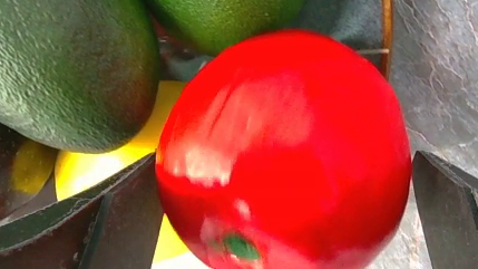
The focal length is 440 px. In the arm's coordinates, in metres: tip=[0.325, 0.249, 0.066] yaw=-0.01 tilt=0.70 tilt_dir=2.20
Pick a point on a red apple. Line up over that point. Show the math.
Red apple: pixel (288, 162)
Going straight down, the gripper lands at: (289, 167)
Gap right in the picture ≈ 0.018 m
Gap up in the picture ≈ 0.021 m
Picture right, in the arm's axes = (cos(yaw), sin(yaw)) = (cos(-0.01), sin(-0.01)) = (1.000, -0.010)
Picture up, in the arm's axes = (-sin(yaw), cos(yaw)) = (0.010, 1.000)
Move = gap right × picture right + gap up × picture up = 0.018 × (1.000, -0.010) + 0.021 × (0.010, 1.000) = (0.018, 0.021) m
Goal = tip + move = (0.325, 0.249) + (0.018, 0.021) = (0.343, 0.270) m
Distance to move = √(0.018² + 0.021²) = 0.028 m
Lined up to begin with (within 0.02 m)? 0.028 ≥ 0.02, so no
